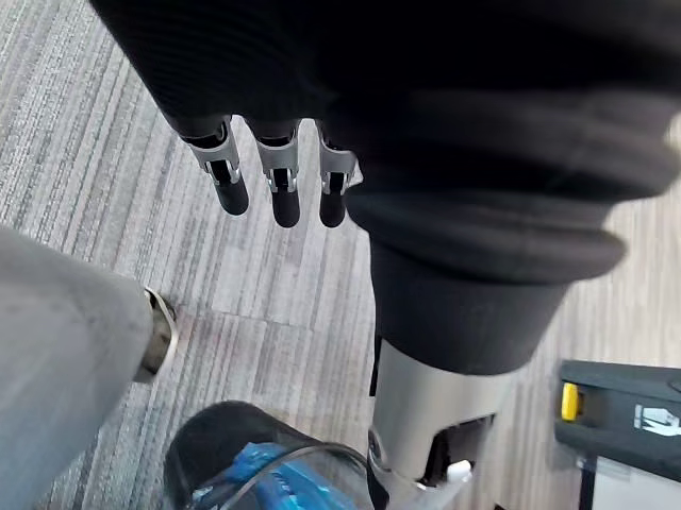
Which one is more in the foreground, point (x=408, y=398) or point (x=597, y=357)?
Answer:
Point (x=408, y=398).
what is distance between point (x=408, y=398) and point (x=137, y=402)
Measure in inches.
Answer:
19.9 inches.
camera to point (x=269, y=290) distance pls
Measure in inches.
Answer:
22.3 inches.
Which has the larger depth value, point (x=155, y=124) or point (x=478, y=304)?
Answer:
Point (x=155, y=124).
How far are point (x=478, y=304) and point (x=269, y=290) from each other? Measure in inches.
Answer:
20.8 inches.
